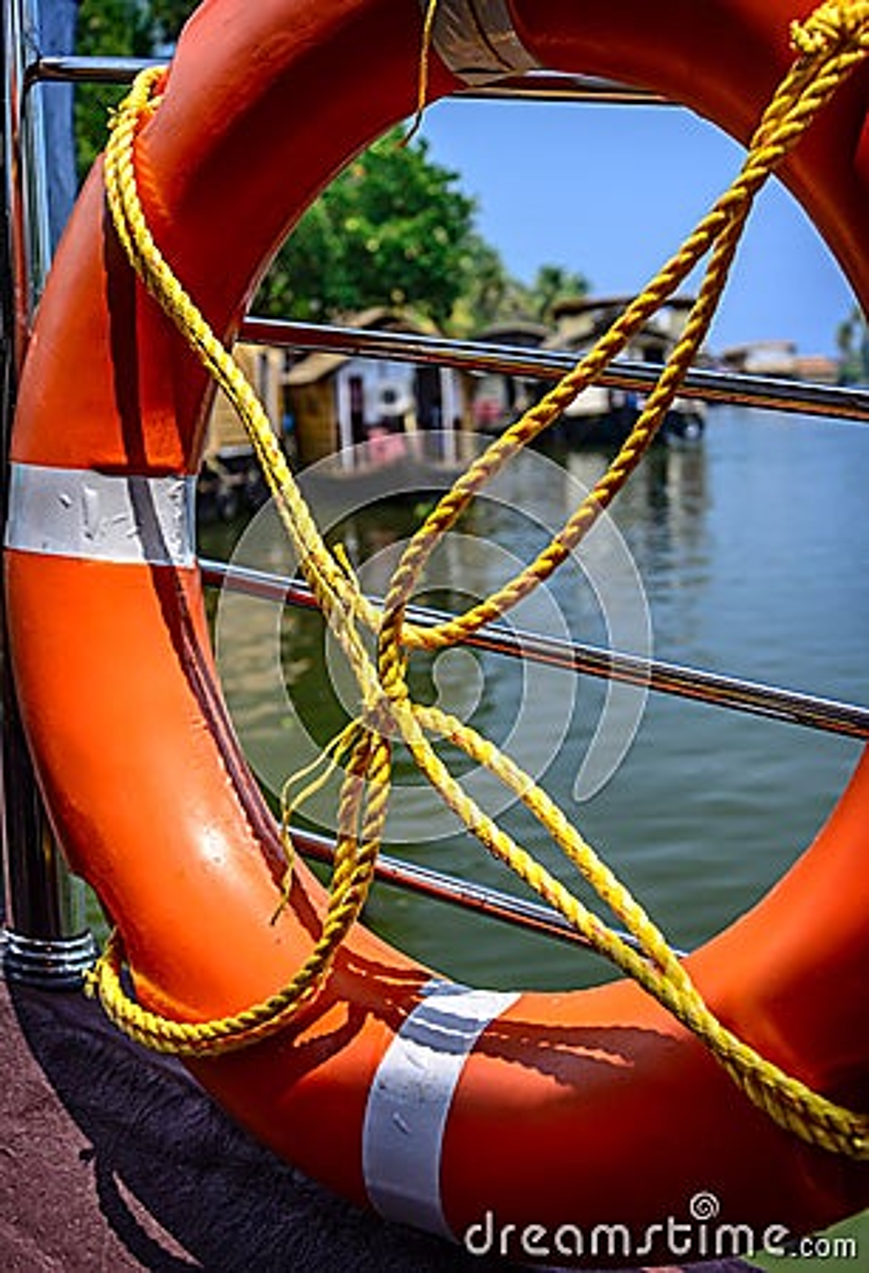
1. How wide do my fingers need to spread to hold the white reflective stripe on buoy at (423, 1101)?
4.1 cm
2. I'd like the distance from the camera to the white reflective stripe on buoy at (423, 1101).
138.9 cm
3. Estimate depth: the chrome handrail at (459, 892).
146.7 cm
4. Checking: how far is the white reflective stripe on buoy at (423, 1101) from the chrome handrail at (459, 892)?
12.8 cm
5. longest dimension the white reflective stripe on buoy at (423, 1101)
12.3 cm
